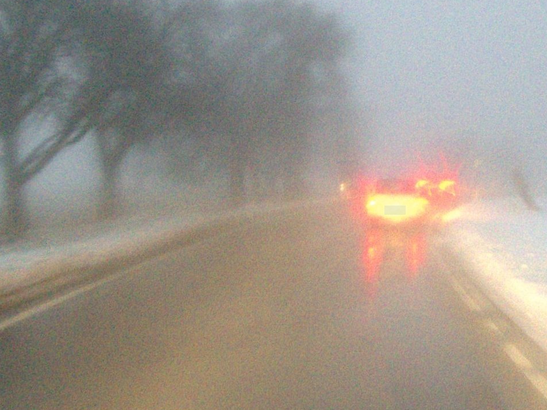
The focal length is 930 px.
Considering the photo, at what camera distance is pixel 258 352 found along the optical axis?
7699 millimetres

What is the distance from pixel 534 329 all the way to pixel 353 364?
273cm

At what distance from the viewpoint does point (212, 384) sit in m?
6.70

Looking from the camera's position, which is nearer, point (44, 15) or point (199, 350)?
point (199, 350)

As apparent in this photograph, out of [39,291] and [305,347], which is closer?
[305,347]

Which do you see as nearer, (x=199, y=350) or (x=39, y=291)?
(x=199, y=350)

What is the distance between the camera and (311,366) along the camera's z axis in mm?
7332

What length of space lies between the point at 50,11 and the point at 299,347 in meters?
14.6

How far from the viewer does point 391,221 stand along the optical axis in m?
25.9

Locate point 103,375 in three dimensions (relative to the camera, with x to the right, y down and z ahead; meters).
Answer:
(-1.24, 1.19, 6.97)

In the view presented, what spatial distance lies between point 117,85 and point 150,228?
3.41 metres

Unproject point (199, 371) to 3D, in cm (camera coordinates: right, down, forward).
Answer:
(-56, 121, 721)

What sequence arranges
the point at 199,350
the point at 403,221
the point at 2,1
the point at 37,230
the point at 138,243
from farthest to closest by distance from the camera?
the point at 403,221, the point at 37,230, the point at 2,1, the point at 138,243, the point at 199,350

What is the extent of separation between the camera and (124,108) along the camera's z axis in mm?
21247

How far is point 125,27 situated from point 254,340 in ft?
44.4

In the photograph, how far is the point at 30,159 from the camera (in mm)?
24417

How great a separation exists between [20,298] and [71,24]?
33.4 ft

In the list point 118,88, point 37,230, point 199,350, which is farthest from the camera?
point 37,230

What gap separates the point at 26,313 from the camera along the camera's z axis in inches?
386

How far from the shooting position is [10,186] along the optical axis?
2414cm

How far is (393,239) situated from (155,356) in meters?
18.8

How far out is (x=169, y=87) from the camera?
22.2m

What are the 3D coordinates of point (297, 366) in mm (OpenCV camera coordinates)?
(189, 1200, 7286)
